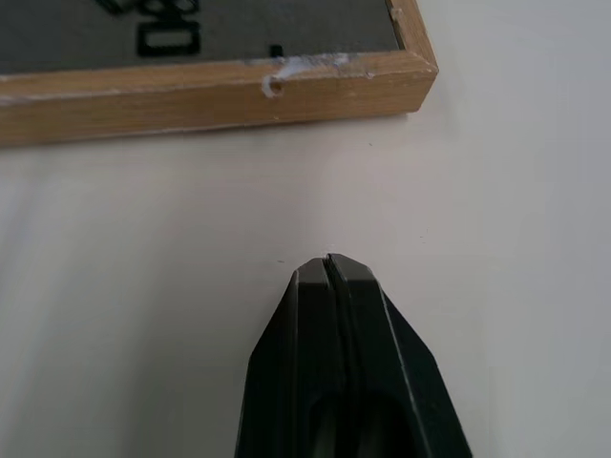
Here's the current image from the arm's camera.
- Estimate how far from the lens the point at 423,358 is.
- 6.3 centimetres
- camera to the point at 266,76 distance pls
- 10.3 centimetres
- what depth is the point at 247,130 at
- 12.3 centimetres
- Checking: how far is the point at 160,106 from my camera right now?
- 10.5 centimetres
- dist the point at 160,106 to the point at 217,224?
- 3.7 centimetres
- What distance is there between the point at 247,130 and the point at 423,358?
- 8.9 centimetres
